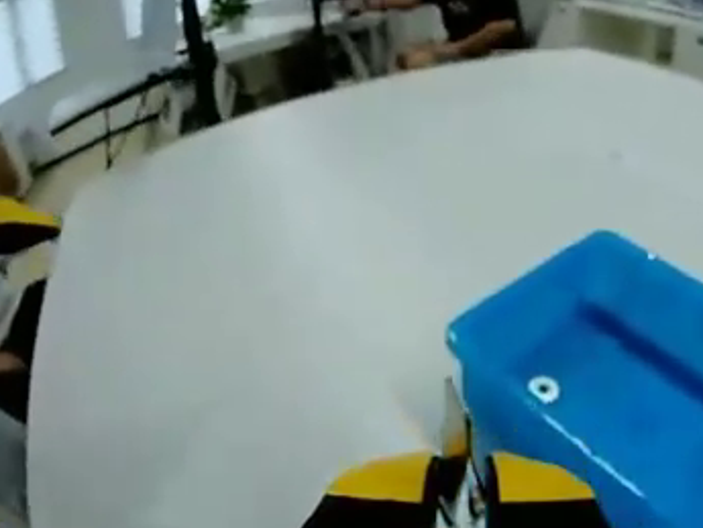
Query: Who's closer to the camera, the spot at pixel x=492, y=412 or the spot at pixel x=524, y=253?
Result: The spot at pixel x=492, y=412
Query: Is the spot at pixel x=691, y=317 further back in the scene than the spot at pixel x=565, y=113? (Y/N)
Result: N
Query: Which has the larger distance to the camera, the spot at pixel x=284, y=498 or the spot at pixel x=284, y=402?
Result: The spot at pixel x=284, y=402
